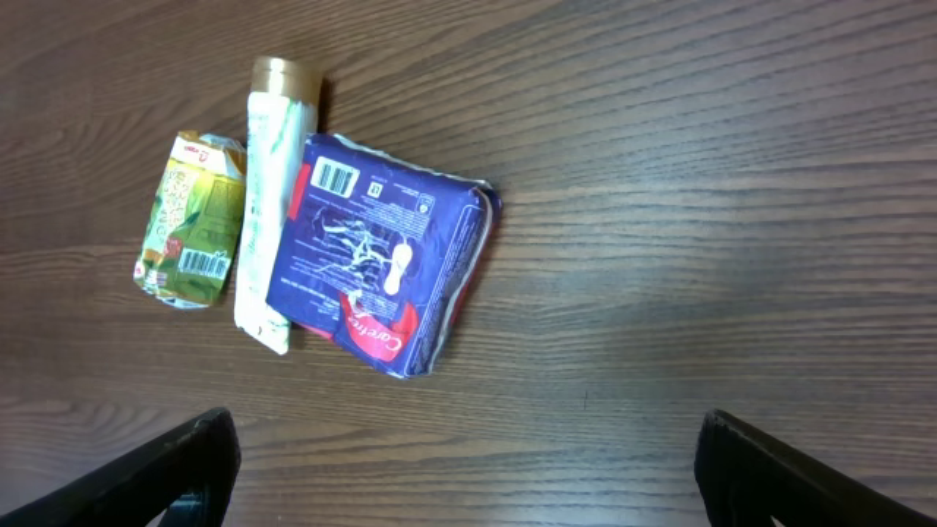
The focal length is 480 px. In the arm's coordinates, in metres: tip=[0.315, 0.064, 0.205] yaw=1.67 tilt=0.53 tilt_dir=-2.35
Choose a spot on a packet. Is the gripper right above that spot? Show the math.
Packet: at (196, 214)
Spot straight below the gripper: (587, 309)
Error right in the picture ≈ -0.288 m
Error up in the picture ≈ 0.063 m
Picture right, in the arm's axes = (cos(yaw), sin(yaw)) = (cos(1.67), sin(1.67)) = (-0.099, 0.995)
Picture up, in the arm's axes = (-sin(yaw), cos(yaw)) = (-0.995, -0.099)
Move = error right × picture right + error up × picture up = -0.288 × (-0.099, 0.995) + 0.063 × (-0.995, -0.099) = (-0.034, -0.293) m
Goal = tip + move = (0.315, 0.064) + (-0.034, -0.293) = (0.281, -0.229) m
Distance to move = √((-0.034)² + (-0.293)²) = 0.295 m
Lined up (within 0.02 m)? 0.295 ≥ 0.02, so no
